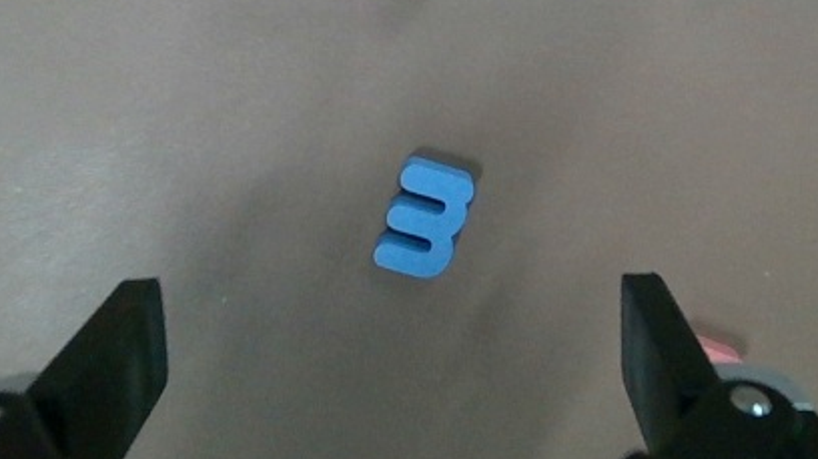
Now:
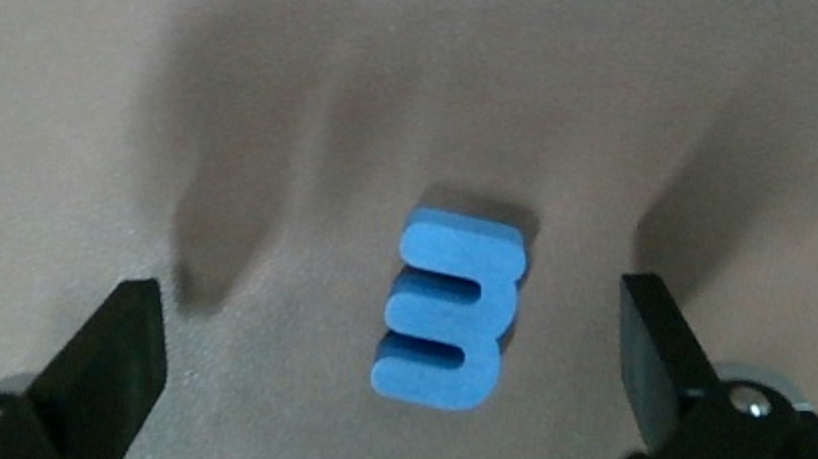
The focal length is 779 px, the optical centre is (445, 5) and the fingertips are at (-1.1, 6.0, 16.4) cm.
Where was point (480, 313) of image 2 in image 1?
[443, 220]
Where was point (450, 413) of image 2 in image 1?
[419, 279]
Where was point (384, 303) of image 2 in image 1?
[385, 210]
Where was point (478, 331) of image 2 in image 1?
[441, 231]
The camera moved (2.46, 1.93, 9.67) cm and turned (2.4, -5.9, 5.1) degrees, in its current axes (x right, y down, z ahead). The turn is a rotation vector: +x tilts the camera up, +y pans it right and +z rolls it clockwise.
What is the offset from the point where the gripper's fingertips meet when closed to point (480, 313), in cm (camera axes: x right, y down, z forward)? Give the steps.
In image 1: (443, 220)
Lens distortion: small
With the camera's turn undone = (443, 220) rotated by (-2.4, 5.9, -5.1) degrees = (545, 253)
Disparity in x = 545 - 480 = 65 px
Pixels from centre = 545 - 445 = 100 px
Depth = (focal length * move right - pixels from centre * move ahead) / disparity = (779 * 2.46 - 100 * 9.67) / 65 = (1916.34 - 967) / 65 = 949.34 / 65 = 14.6 cm
Right of the camera = (x - centre x) * depth / focal length = (480 - 445) * 14.6 / 779 = 0.7 cm
Down from the camera = (y - centre y) * depth / focal length = (313 - 5) * 14.6 / 779 = 5.8 cm
From the fingertips = (right, down, depth) - fingertips = (0.7, 5.8, 14.6) - (-1.1, 6.0, 16.4) = (1.8, -0.2, -1.8) cm
Would the fingertips close on that exact spot? yes
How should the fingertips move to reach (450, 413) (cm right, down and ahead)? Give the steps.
In image 1: (419, 279)
Lens distortion: small
With the camera's turn undone = (419, 279) rotated by (-2.4, 5.9, -5.1) degrees = (526, 315)
Disparity in y = 315 - 413 = -98 px
Pixels from centre = 315 - 5 = 310 px
Depth = (focal length * move down - pixels from centre * move ahead) / disparity = (779 * 1.93 - 310 * 9.67) / (-98) = (1503.47 - 2997.7) / (-98) = -1494.23 / (-98) = 15.2 cm
Right of the camera = (x - centre x) * depth / focal length = (450 - 445) * 15.2 / 779 = 0.1 cm
Down from the camera = (y - centre y) * depth / focal length = (413 - 5) * 15.2 / 779 = 8.0 cm
From the fingertips = (right, down, depth) - fingertips = (0.1, 8.0, 15.2) - (-1.1, 6.0, 16.4) = (1.2, 2.0, -1.2) cm
Would the fingertips close on that exact spot? no
